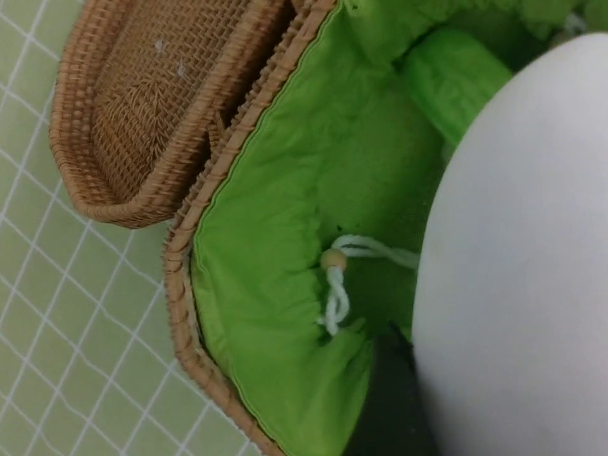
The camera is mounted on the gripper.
The distance between the lens and the surface at (494, 344) is 8.5 cm.
The photo places the white drawstring @ (340, 279) at a depth of 31.1 cm.
The distance from the camera to the surface at (387, 183) exceeds that to the surface at (543, 339) by 24.4 cm.
As far as I can tell, the surface at (33, 211) is 47.2 cm from the camera.
Seen from the camera, the surface at (499, 236) lies at a depth of 8.7 cm.
The surface at (387, 183) and the white drawstring @ (340, 279) sit about 6.2 cm from each other.
As far as I can tell, the surface at (154, 64) is 34.6 cm from the camera.
